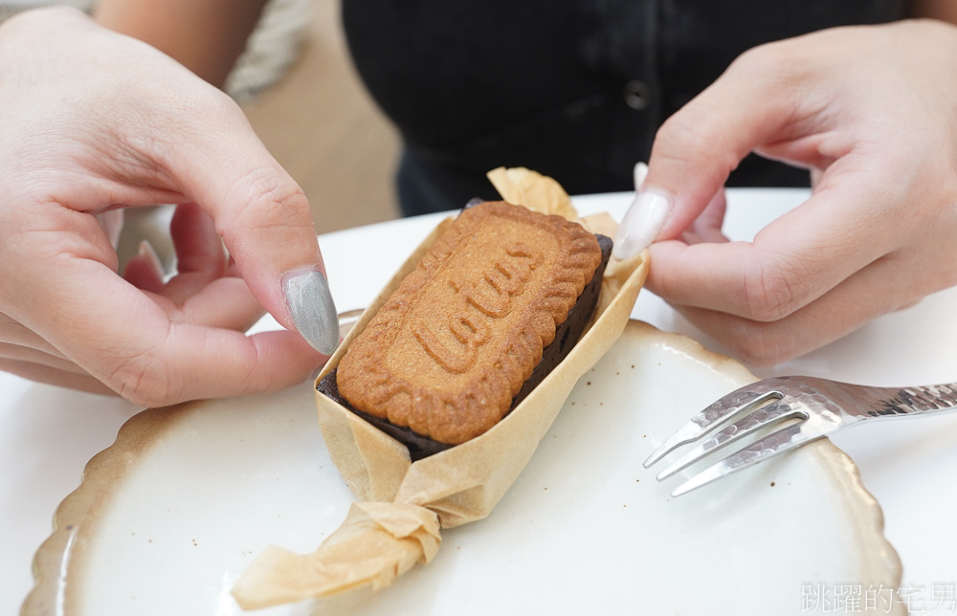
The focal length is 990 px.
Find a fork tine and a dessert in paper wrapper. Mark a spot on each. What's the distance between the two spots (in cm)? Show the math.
Fork tine: pixel (753, 454), depth: about 20.3 cm
Dessert in paper wrapper: pixel (443, 474), depth: about 19.9 cm
Offset across the image: about 6.4 cm
Depth offset = 20.3 - 19.9 = 0.4 cm
Straight-line distance = sqrt(offset across the image^2 + depth offset^2) = sqrt(6.4^2 + 0.4^2) = 6.4 cm
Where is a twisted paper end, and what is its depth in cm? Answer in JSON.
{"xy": [344, 558], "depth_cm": 18.8}
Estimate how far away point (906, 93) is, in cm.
24.1
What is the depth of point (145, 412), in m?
0.220
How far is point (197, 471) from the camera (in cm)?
21.3
